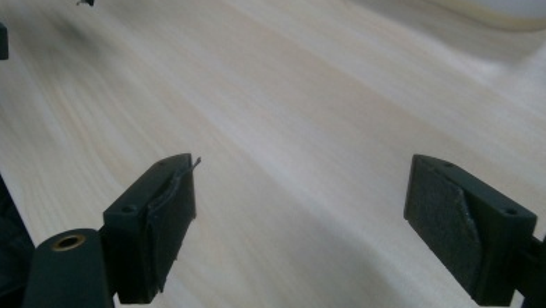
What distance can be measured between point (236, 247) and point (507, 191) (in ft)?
0.425

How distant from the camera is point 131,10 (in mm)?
249

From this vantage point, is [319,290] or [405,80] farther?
[405,80]

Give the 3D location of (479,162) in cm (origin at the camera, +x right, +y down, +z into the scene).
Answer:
(10.2, 0.4, 15.0)

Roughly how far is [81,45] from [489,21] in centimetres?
29.1

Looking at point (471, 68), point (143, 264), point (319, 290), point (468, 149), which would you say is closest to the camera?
point (143, 264)

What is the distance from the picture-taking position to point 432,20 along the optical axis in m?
0.203

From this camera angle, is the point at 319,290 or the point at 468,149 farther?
the point at 468,149

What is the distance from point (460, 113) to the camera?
0.165 m

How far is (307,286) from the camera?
0.432 feet

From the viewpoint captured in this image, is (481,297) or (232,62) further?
(232,62)

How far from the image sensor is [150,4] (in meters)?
0.251

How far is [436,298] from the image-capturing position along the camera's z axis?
0.124 metres

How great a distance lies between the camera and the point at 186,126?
18.2cm

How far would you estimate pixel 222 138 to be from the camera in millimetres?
175

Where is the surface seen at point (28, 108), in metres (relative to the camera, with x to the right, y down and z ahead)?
(-0.168, -0.032, 0.206)

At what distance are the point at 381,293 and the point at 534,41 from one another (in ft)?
0.591

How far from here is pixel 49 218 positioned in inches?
6.40

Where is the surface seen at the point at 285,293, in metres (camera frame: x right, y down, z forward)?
(0.005, 0.060, 0.131)

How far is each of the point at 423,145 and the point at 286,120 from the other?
7.4 centimetres

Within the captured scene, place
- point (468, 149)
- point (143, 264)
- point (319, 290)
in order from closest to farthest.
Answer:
point (143, 264), point (319, 290), point (468, 149)

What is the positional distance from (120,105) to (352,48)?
6.16 inches

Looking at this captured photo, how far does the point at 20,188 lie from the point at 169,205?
0.157 m
